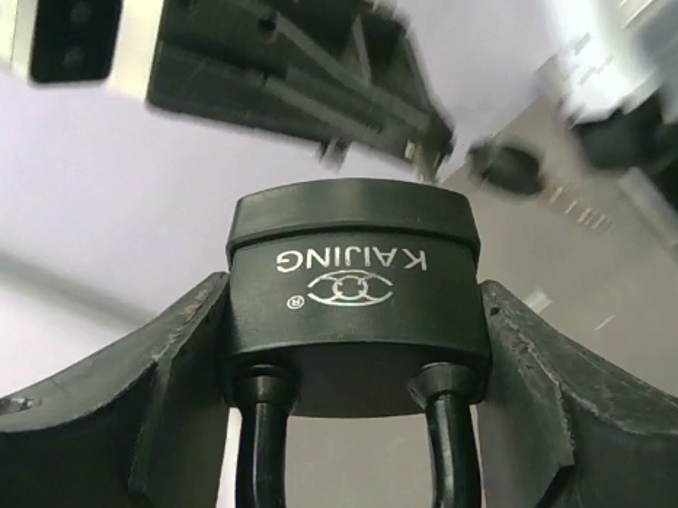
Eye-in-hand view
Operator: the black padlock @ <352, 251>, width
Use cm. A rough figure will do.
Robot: ~5 centimeters
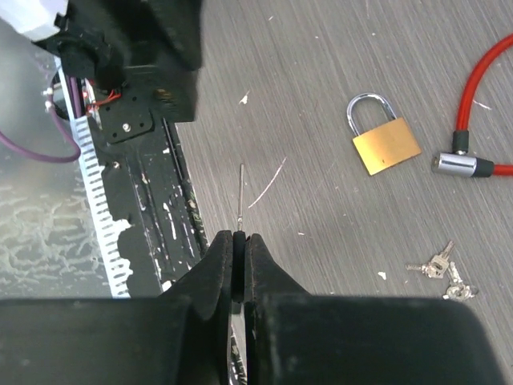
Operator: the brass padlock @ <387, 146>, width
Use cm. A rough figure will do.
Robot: ~6 centimeters
